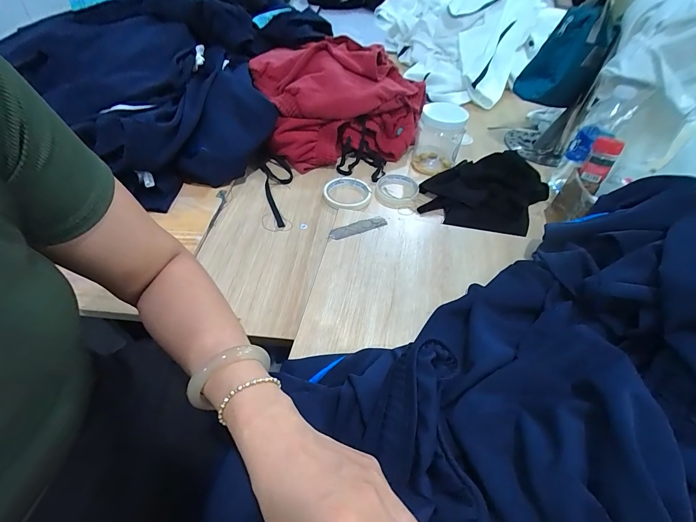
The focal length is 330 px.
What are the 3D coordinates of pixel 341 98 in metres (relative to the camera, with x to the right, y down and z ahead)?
(-0.013, -0.335, 0.674)

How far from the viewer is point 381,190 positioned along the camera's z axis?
26.71 inches

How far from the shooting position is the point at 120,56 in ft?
2.025

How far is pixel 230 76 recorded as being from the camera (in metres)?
0.666

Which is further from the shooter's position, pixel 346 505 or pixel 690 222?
pixel 690 222

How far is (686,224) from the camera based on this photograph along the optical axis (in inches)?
13.60

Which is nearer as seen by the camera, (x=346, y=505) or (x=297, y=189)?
(x=346, y=505)

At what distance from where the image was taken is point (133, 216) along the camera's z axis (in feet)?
0.986

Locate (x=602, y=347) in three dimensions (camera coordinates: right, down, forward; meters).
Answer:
(0.246, 0.084, 0.317)

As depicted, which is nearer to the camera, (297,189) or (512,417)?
(512,417)

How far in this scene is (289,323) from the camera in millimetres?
463

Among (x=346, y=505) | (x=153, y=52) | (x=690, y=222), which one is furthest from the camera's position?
(x=153, y=52)

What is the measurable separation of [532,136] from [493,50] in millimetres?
320

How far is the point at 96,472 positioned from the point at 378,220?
0.454 meters

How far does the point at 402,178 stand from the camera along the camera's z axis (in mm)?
695

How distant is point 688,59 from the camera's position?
19.90 inches

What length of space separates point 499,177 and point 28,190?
689mm

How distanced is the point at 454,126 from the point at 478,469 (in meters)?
0.572

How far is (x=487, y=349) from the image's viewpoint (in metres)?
0.366

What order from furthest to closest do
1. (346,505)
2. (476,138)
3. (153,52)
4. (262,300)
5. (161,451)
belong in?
(476,138), (153,52), (262,300), (161,451), (346,505)

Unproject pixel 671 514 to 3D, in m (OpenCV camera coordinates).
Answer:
(0.204, 0.160, 0.207)

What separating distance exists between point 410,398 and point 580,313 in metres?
0.236

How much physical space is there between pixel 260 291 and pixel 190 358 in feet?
0.734
